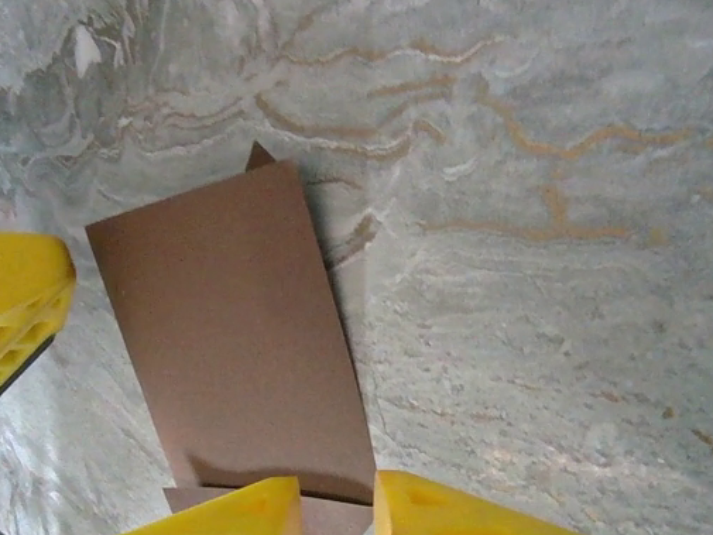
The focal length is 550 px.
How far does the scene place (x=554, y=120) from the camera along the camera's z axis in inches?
4.00

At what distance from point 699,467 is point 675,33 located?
0.235ft

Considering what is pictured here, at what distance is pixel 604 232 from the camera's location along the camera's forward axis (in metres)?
0.099

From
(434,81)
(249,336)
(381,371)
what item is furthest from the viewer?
(249,336)

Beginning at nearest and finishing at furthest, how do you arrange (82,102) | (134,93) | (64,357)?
(134,93) → (82,102) → (64,357)

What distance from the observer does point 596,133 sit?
9.7 cm

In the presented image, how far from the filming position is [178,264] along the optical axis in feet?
0.569

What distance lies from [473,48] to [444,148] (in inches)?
0.78

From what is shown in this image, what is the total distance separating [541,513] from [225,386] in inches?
4.03

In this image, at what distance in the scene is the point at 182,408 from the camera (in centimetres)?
19.3

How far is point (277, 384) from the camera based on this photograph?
16.3cm

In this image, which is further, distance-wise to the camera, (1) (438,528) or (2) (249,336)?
(2) (249,336)

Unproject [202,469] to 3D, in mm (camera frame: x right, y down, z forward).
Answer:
(-57, 74, 197)

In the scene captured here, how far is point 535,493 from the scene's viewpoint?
117 millimetres

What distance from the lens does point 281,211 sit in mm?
148

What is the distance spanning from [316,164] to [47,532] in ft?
1.304

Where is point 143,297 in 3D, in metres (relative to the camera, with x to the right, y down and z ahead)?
(-0.073, 0.010, 0.186)

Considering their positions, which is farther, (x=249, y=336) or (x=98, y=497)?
(x=98, y=497)

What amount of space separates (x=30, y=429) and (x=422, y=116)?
14.71 inches

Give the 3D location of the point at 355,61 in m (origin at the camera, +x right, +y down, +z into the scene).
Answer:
(0.000, -0.047, 0.128)

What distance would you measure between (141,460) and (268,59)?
193mm

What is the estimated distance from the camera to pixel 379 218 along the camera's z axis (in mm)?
132

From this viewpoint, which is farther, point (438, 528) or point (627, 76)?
point (627, 76)
